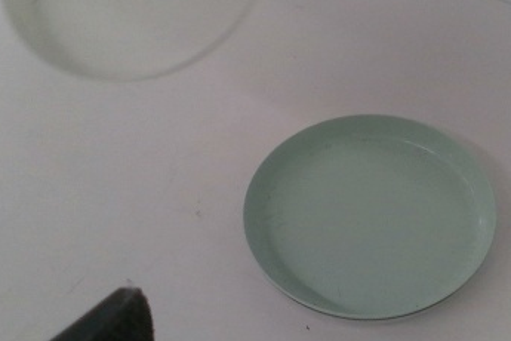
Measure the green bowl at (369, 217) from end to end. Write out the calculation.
Real size ≈ 18.8 cm
Endpoints: (243, 217), (495, 217)
Size in pixels = 495 - 243 = 252 px
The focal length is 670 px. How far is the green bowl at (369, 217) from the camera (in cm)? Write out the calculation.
Distance = focal length * real size / size in pixels = 670 * 18.8 / 252 = 50.0 cm
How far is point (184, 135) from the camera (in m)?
0.580
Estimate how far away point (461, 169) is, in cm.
53.7
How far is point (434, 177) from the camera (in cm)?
53.4
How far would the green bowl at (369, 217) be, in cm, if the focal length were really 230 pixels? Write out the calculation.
Distance = focal length * real size / size in pixels = 230 * 18.8 / 252 = 17.2 cm
